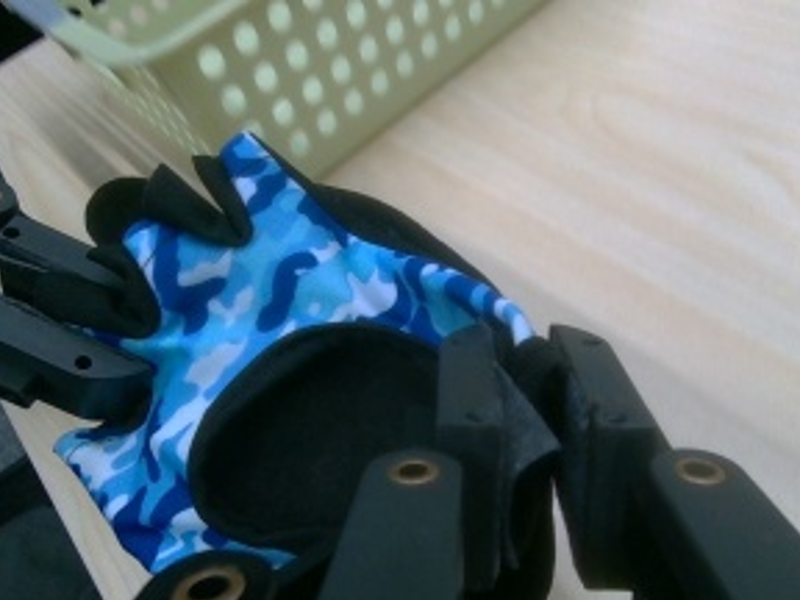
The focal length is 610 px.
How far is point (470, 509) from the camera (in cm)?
7.1
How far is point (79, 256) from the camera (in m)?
0.117
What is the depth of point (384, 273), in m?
0.102
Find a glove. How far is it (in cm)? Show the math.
Position in the image: (290, 315)
Endpoints: (88, 491), (377, 202)
Apparent size = sqrt((377 - 88)^2 + (491 - 202)^2) = 409 px
True size: about 7.3 cm
Depth = focal length * true size / apparent size = 610 * 7.3 / 409 = 10.9 cm
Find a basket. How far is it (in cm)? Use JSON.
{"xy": [298, 70], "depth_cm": 22.8}
